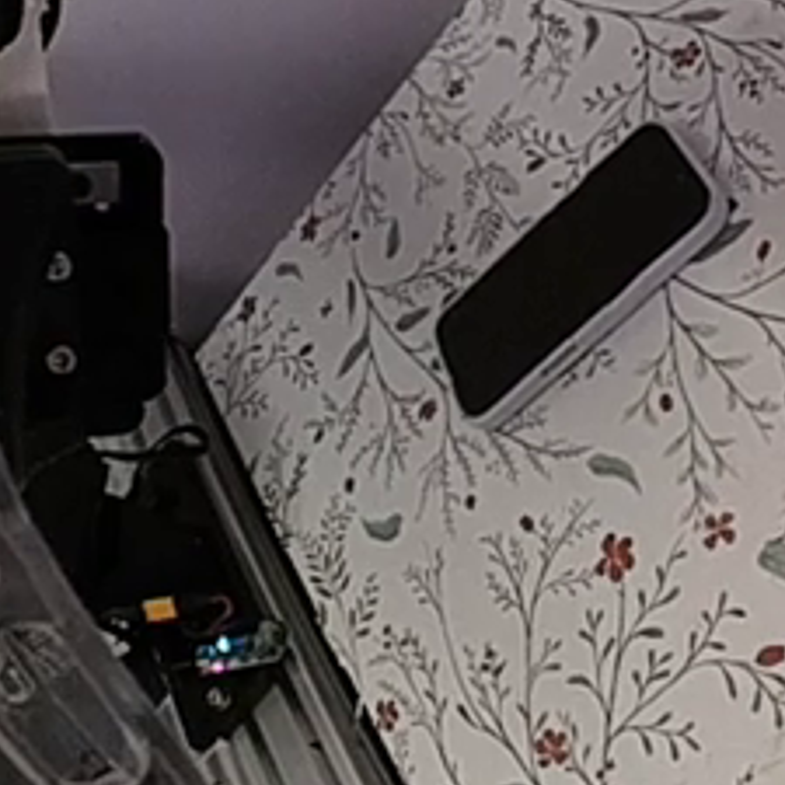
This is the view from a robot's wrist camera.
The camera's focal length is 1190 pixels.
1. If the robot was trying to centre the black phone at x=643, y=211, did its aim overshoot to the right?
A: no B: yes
A
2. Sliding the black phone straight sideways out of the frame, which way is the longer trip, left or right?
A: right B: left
B
